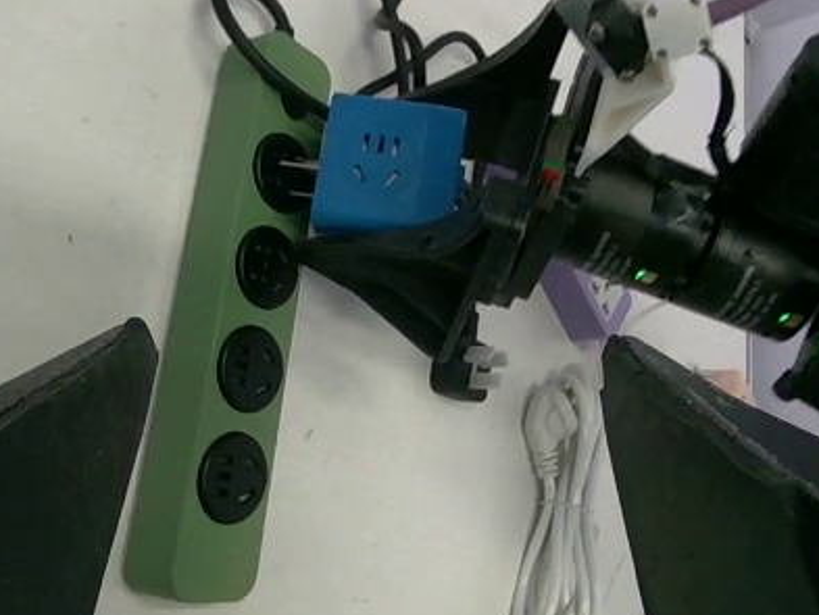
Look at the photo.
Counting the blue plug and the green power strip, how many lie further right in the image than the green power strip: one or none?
one
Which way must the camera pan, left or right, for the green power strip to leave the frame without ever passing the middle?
right
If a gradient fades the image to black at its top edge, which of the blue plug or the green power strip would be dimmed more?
the blue plug
